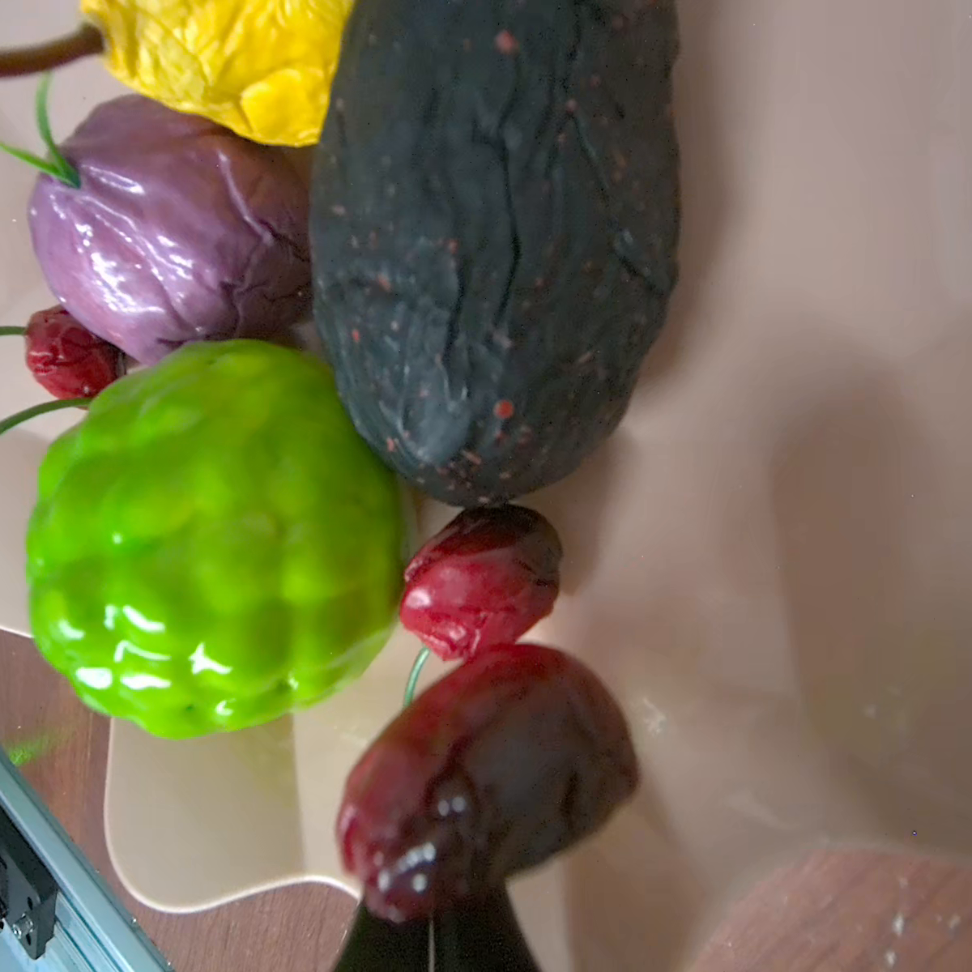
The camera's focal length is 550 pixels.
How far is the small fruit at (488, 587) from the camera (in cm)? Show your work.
Physical size ≈ 2.2 cm
Opposite edges: (439, 532), (527, 630)
Size in the image = √((527 - 439)² + (630 - 532)²) = 132 px
Depth = focal length × physical size / size in the image = 550 × 2.2 / 132 = 9.2 cm
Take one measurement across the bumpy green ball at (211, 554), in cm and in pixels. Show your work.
Physical size ≈ 6.5 cm
Opposite edges: (107, 388), (305, 704)
Size in the image = √((305 - 107)² + (704 - 388)²) = 373 px
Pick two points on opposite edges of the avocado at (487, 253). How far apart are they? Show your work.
Physical size ≈ 5.3 cm
Opposite edges: (313, 253), (675, 253)
Size in the image = 675 - 313 = 362 px
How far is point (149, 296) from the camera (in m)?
0.113
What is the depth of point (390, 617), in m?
0.107
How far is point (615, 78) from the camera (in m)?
0.067
